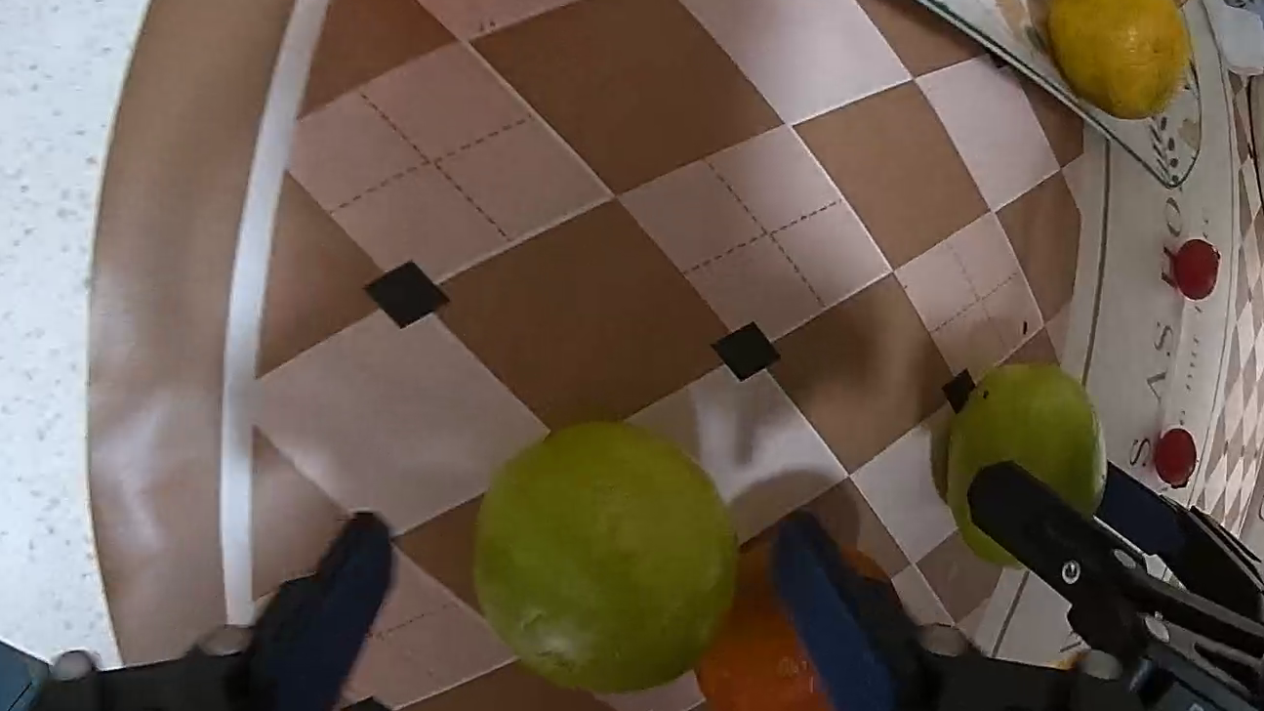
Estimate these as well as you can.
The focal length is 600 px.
estimated width of the green fruit at column 605, row 554	4.8 cm
the green fruit at column 605, row 554 z-depth	9.4 cm
